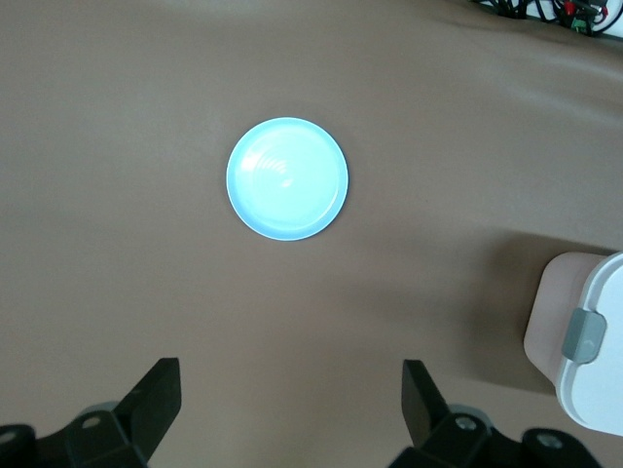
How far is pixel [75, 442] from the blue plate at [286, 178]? 51.1 cm
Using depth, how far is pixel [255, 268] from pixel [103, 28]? 43.1 cm
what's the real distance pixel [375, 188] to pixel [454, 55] 23.3 cm
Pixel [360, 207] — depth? 59.6 cm
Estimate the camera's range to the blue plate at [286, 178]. 58.6 cm
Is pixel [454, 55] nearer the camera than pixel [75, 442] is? no
